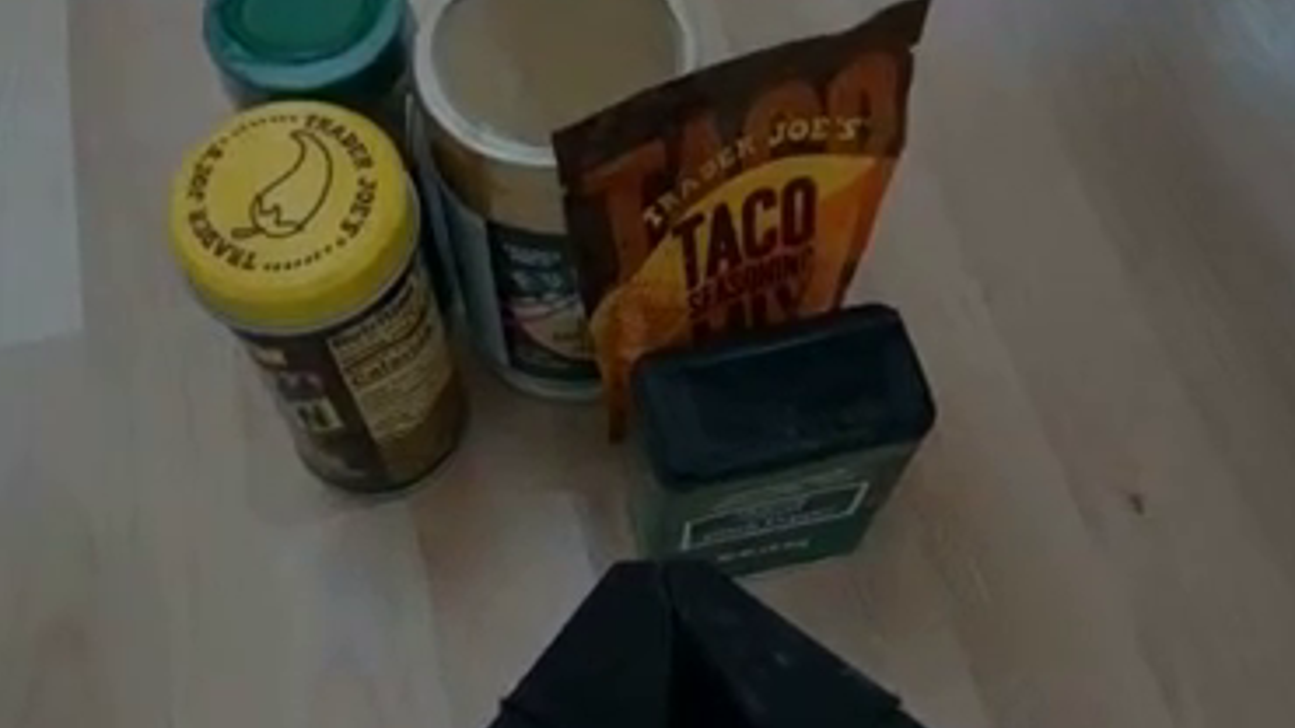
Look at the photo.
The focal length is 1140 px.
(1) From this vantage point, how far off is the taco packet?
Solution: Close to 23.6 cm.
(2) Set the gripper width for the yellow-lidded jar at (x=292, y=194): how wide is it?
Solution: Close to 4.0 cm.
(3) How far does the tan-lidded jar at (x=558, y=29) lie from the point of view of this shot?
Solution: It's 23.8 cm away.
